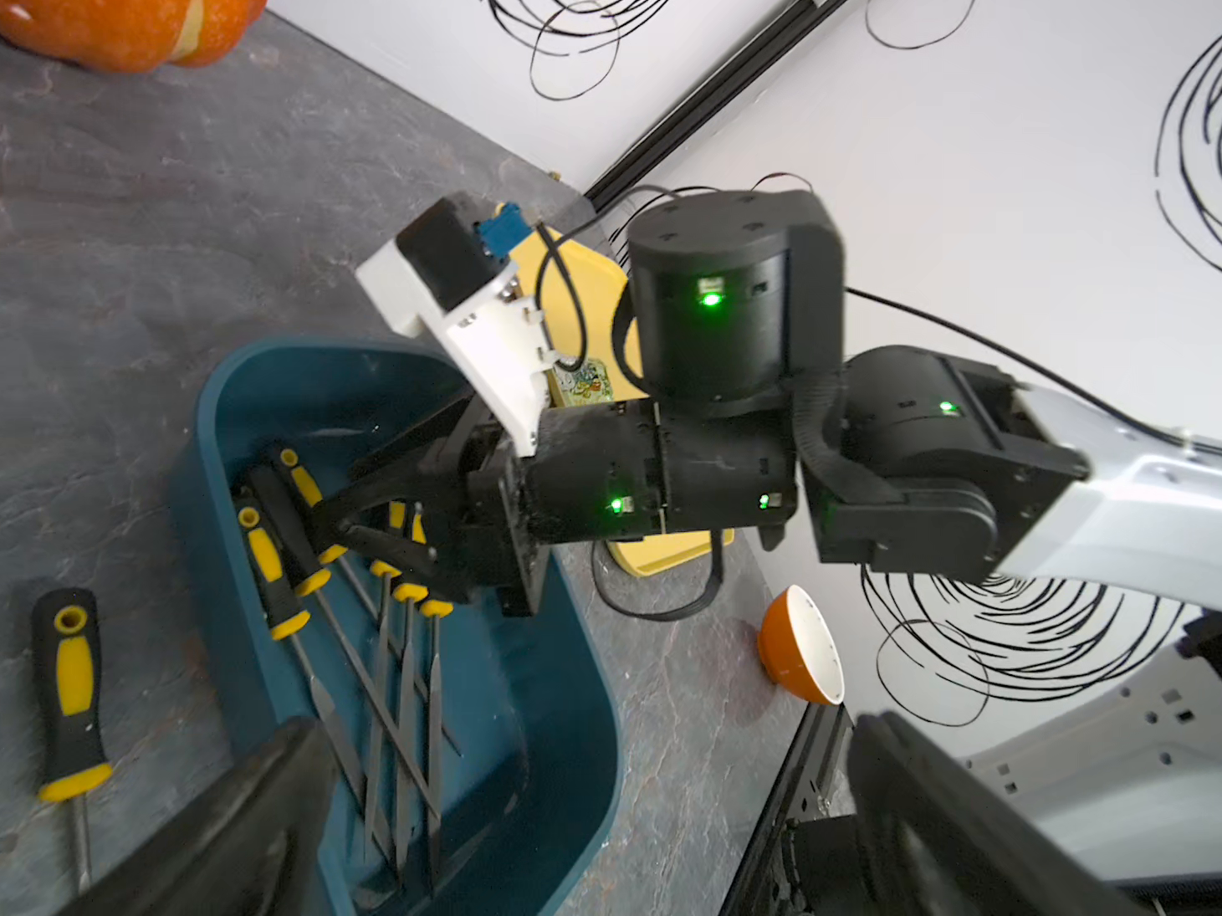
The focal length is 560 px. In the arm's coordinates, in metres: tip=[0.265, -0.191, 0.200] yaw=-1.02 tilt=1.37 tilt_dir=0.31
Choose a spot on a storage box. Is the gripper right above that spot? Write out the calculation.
Storage box: at (207, 470)
Spot straight below the gripper: (145, 874)
Gap right in the picture ≈ -0.052 m (as if seen from straight overhead; perspective puts the point's pixel right of the landing spot)
Gap up in the picture ≈ 0.094 m
Picture right, in the arm's axes = (cos(yaw), sin(yaw)) = (cos(-1.02), sin(-1.02)) = (0.523, -0.852)
Picture up, in the arm's axes = (-sin(yaw), cos(yaw)) = (0.852, 0.523)
Move = gap right × picture right + gap up × picture up = -0.052 × (0.523, -0.852) + 0.094 × (0.852, 0.523) = (0.053, 0.093) m
Goal = tip + move = (0.265, -0.191) + (0.053, 0.093) = (0.318, -0.098) m
Distance to move = √(0.053² + 0.093²) = 0.107 m
Lined up (within 0.02 m)? 0.107 ≥ 0.02, so no
